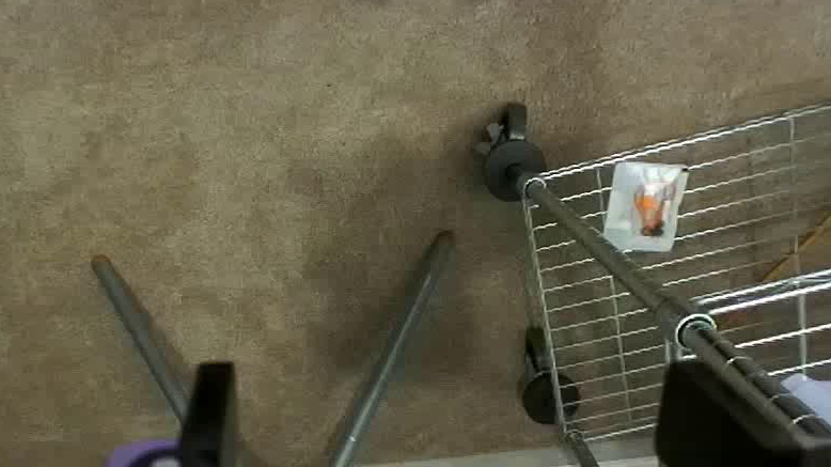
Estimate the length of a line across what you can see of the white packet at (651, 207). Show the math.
Real size ≈ 9.2 cm
Opposite edges: (607, 199), (679, 213)
Apparent size = sqrt((679 - 607)^2 + (213 - 199)^2) = 73 px
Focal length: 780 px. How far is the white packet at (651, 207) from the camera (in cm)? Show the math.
Distance from the camera = focal length * real size / apparent size = 780 * 9.2 / 73 = 98.3 cm
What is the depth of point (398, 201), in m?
1.25
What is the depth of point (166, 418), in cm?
138.9
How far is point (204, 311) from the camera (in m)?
1.32
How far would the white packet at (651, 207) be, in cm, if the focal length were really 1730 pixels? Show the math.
Distance from the camera = focal length * real size / apparent size = 1730 * 9.2 / 73 = 218.0 cm
